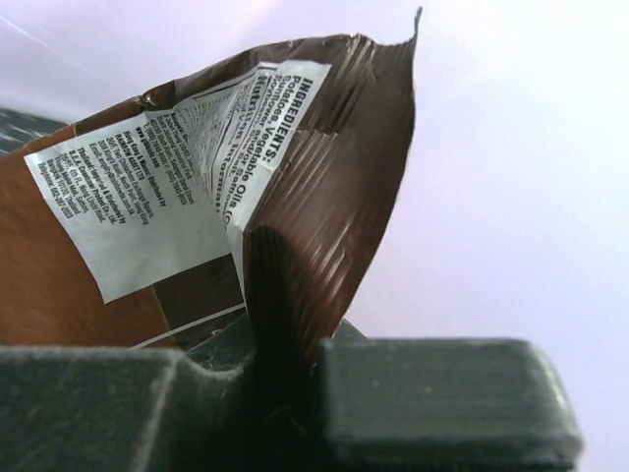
Prompt: How far off is pixel (x=308, y=202) from whoever took this picture (cm)?
Response: 7.4 centimetres

Prompt: How far is pixel (x=94, y=58) from where the picture was taken (cm)?
Response: 69.9 centimetres

Prompt: camera to pixel (x=422, y=319) distance pls
(in cm)
Response: 72.2 centimetres

Prompt: Could you estimate how far pixel (x=53, y=80) is from the camera (cm)?
Response: 69.5 centimetres

Prompt: Along the viewing direction, how far away is pixel (x=144, y=54) (cm)?
Response: 74.8 centimetres

Prompt: Estimate the camera's range to pixel (x=85, y=85). (in cm)
Response: 73.7 centimetres

Prompt: the depth at pixel (x=155, y=68) (cm)?
Response: 79.3 centimetres

